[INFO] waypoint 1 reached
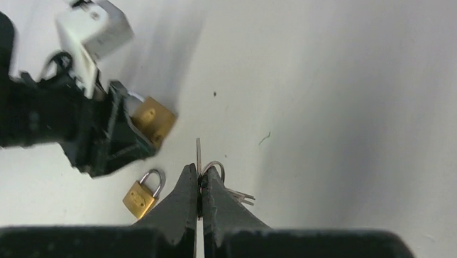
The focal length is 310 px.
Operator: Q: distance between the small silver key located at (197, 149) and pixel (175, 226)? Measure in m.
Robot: 0.278m.
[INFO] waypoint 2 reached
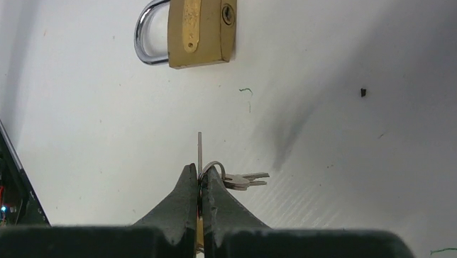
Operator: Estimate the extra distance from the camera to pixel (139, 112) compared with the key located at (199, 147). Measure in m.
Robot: 0.048m.
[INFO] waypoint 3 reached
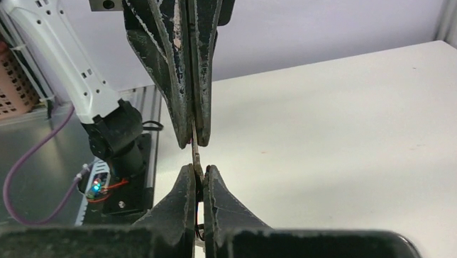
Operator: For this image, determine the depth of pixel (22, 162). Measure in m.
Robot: 0.626m.
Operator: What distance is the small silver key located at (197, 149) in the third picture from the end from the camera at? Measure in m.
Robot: 0.352m.
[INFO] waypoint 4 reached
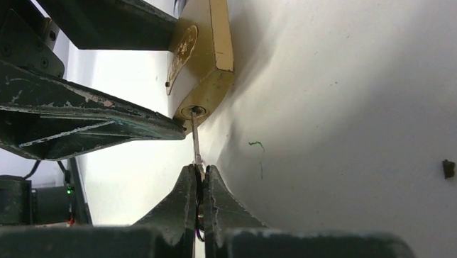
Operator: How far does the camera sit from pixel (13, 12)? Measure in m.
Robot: 0.137m.
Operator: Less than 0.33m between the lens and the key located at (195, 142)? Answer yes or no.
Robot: Yes.
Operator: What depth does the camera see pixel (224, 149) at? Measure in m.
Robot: 0.158m.
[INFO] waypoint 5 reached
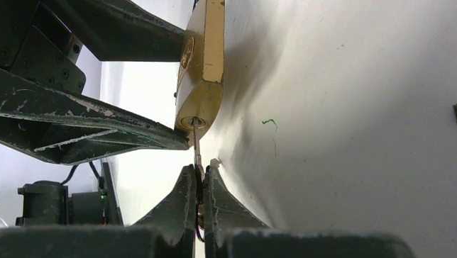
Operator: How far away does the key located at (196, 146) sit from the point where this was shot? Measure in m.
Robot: 0.141m.
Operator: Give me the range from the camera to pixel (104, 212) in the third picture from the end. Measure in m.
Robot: 0.492m.
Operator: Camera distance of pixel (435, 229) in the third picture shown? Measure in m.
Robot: 0.420m.
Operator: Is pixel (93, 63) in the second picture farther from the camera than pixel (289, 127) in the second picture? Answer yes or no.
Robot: Yes.
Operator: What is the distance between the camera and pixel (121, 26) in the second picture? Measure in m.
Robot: 0.291m.
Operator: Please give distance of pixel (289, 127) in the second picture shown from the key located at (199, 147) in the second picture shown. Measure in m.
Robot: 0.071m.
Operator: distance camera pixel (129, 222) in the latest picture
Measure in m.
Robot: 0.413m.
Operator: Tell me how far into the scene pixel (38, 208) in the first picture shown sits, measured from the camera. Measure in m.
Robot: 0.419m.
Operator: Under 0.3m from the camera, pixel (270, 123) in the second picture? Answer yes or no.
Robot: Yes.
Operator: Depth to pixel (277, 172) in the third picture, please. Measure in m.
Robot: 0.527m.
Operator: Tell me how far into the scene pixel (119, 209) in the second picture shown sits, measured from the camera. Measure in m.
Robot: 0.293m.
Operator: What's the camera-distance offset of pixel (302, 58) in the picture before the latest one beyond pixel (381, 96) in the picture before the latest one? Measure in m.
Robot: 0.024m.
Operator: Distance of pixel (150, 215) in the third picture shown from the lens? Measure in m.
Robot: 0.085m.
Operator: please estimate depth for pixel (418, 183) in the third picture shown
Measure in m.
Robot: 0.477m.
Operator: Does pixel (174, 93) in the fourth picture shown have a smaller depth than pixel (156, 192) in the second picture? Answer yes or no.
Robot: Yes.
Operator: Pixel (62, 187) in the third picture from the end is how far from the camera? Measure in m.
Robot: 0.555m.
